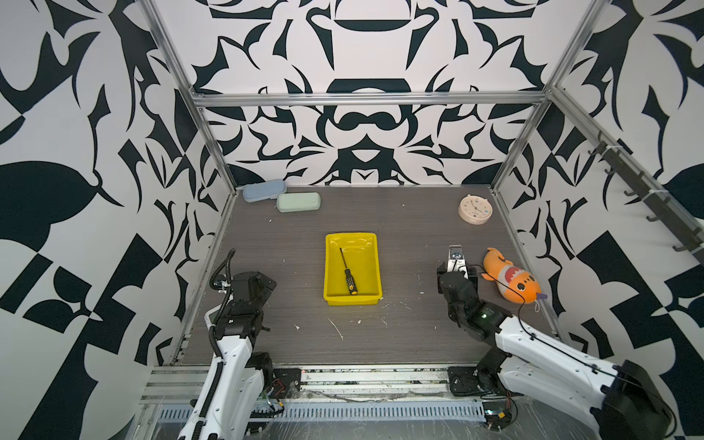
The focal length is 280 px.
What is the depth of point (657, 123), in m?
0.617
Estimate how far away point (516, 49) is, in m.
0.851
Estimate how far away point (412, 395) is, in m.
0.739
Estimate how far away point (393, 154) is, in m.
1.159
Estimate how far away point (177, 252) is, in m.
0.896
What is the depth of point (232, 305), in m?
0.632
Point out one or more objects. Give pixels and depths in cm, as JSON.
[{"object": "aluminium cage frame", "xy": [542, 98], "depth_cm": 94.4}, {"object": "green glasses case", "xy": [303, 201], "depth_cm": 114.5}, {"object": "white slotted cable duct", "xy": [424, 411], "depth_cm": 71.4}, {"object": "round beige alarm clock", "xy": [473, 209], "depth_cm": 112.4}, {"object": "blue-grey glasses case", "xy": [252, 192], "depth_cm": 118.3}]
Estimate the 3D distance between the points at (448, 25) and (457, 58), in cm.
10.4
